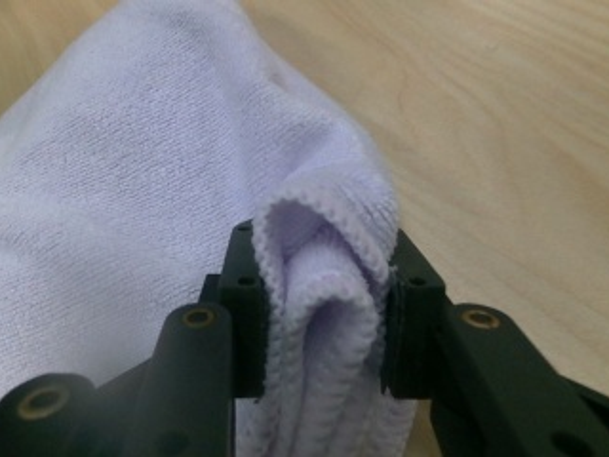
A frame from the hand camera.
Can you tell if the spot at pixel (174, 107) is more than 0.2 metres away from the camera? Answer: nope
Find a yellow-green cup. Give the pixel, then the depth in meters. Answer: I can't find the yellow-green cup in this picture.
Distance of the towel seen at (111, 191) from the lens? Answer: 0.127 metres.
